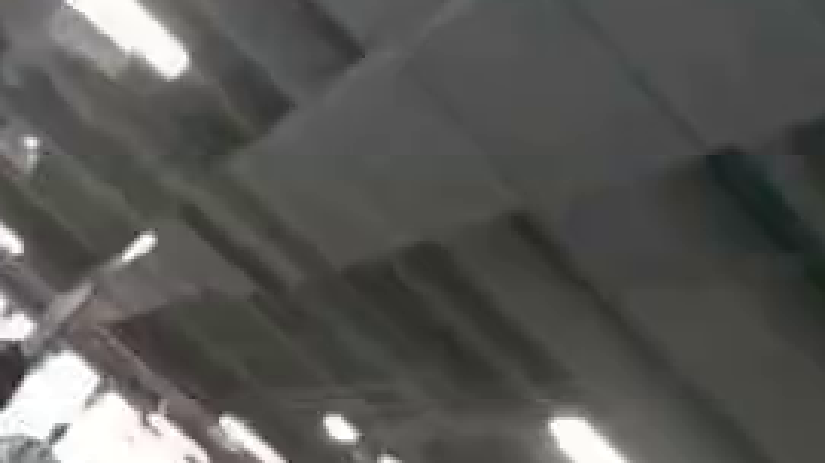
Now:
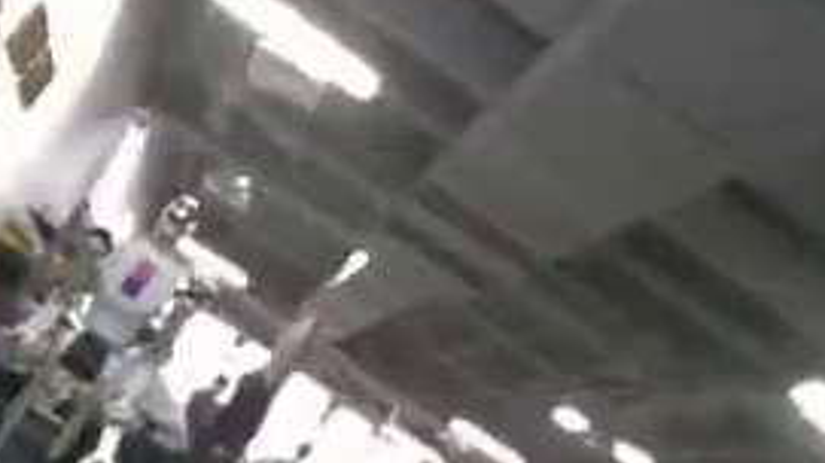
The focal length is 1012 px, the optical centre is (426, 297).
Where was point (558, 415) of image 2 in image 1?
[329, 424]
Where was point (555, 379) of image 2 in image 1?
[330, 387]
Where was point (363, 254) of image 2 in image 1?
[151, 236]
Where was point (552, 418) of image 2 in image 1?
[323, 426]
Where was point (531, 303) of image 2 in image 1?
[313, 308]
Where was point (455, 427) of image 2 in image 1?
[225, 425]
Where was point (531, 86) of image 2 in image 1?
[338, 90]
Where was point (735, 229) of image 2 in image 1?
[516, 262]
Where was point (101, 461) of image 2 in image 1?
out of view
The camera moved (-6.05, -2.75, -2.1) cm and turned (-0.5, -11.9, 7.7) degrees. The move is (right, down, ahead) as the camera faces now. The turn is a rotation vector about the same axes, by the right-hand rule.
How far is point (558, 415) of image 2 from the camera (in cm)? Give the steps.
Match in image 1: (329, 424)
Lens distortion: small
Corrected for the turn = (329, 424) rotated by (0.5, 11.9, -7.7) degrees = (557, 413)
Shift in y = 413 − 415 = -2 px, too small to triangulate
Estimated depth ≈ 952.3 cm
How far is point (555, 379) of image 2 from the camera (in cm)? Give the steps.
Match in image 1: (330, 387)
Lens distortion: small
Corrected for the turn = (330, 387) rotated by (0.5, 11.9, -7.7) degrees = (553, 376)
Shift in y = 376 − 379 = -3 px, too small to triangulate
Estimated depth ≈ 970.4 cm
